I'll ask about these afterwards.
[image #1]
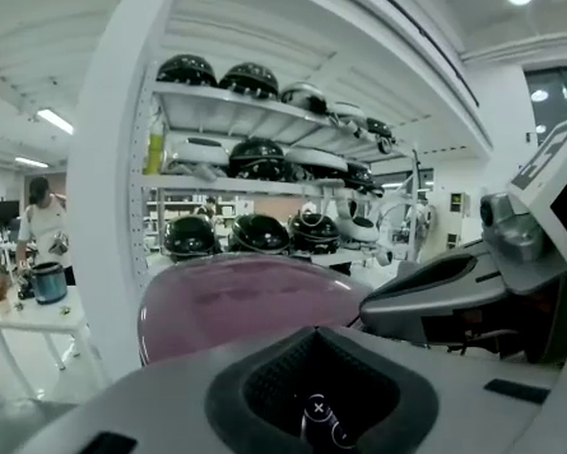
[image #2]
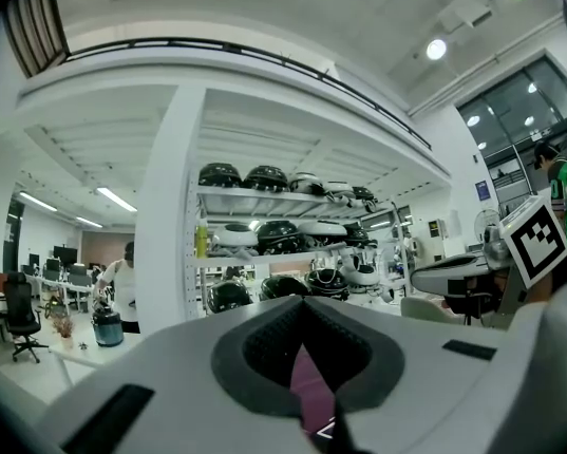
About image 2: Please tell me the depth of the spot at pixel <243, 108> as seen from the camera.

Along the camera's viewing axis, the spot at pixel <243, 108> is 1125 mm out.

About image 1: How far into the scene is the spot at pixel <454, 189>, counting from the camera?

Looking through the camera, the spot at pixel <454, 189> is about 3204 mm away.

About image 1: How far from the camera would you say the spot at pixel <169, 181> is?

The depth of the spot at pixel <169, 181> is 754 mm.

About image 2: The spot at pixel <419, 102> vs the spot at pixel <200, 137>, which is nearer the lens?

Of the spot at pixel <419, 102> and the spot at pixel <200, 137>, the lower depth value goes to the spot at pixel <200, 137>.

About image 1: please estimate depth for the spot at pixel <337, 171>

Along the camera's viewing axis, the spot at pixel <337, 171> is 1055 mm out.

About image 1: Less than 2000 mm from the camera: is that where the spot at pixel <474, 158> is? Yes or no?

no

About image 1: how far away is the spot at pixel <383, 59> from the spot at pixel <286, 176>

The direct distance between the spot at pixel <286, 176> and the spot at pixel <383, 59> works out to 1375 mm.

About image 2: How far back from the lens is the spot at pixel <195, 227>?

The distance from the camera to the spot at pixel <195, 227> is 854 mm.

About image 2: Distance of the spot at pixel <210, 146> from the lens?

The camera sees the spot at pixel <210, 146> at a depth of 1922 mm.

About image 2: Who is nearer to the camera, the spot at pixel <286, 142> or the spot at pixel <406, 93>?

Between the spot at pixel <286, 142> and the spot at pixel <406, 93>, the lens is nearest to the spot at pixel <286, 142>.

